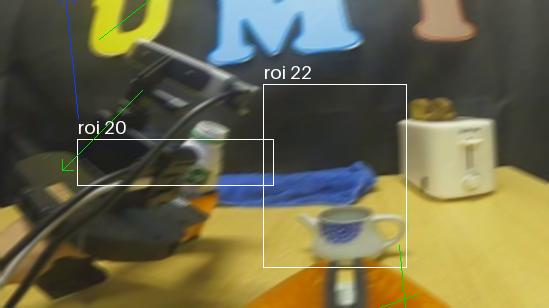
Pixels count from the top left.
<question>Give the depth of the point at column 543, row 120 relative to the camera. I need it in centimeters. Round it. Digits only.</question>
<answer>53</answer>
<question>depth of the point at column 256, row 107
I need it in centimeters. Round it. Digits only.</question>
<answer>73</answer>
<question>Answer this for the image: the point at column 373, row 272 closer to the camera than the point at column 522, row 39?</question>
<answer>yes</answer>
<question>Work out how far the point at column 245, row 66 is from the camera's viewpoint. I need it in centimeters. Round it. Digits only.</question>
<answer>72</answer>
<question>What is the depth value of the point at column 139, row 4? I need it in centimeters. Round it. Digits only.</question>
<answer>78</answer>
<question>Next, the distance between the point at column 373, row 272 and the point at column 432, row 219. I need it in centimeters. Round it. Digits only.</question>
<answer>34</answer>
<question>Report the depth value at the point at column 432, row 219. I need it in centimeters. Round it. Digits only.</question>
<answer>40</answer>
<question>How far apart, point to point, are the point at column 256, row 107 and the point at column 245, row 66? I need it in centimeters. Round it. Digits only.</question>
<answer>12</answer>
